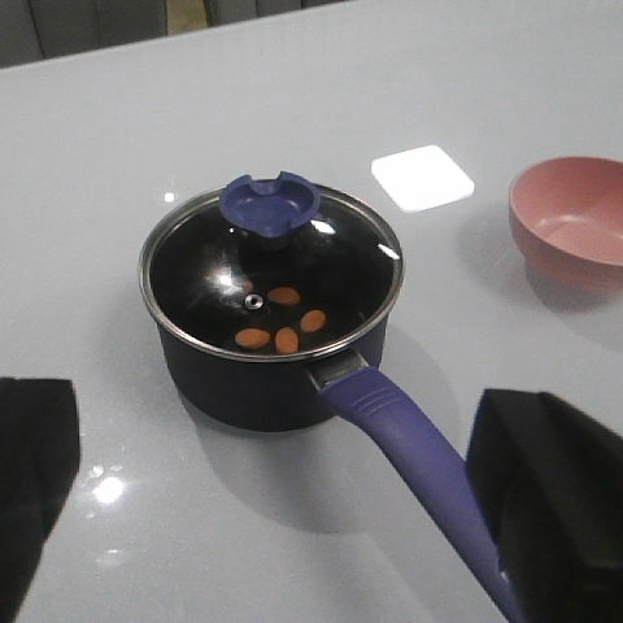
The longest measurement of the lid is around 6.7 inches.
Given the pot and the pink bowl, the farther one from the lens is the pink bowl.
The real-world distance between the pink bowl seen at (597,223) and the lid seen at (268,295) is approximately 12.0 inches.
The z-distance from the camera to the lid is 15.9 inches.
